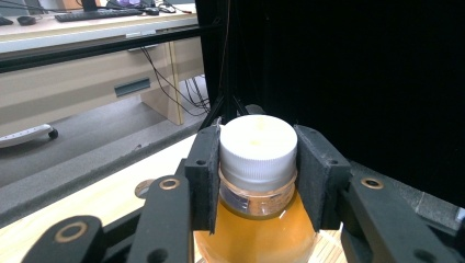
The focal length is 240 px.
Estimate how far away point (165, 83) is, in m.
1.551
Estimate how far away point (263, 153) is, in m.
0.085
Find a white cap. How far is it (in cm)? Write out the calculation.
Pixel: (257, 137)
Endpoints: (219, 153), (295, 153)
Span in the image = 295 − 219 = 76 px
Real span ≈ 2.8 cm
Depth = focal length × real span ÷ span in the image = 240 × 2.8 ÷ 76 = 8.8 cm
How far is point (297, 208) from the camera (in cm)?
9.5
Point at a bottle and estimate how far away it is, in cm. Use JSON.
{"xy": [263, 229], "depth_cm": 8.9}
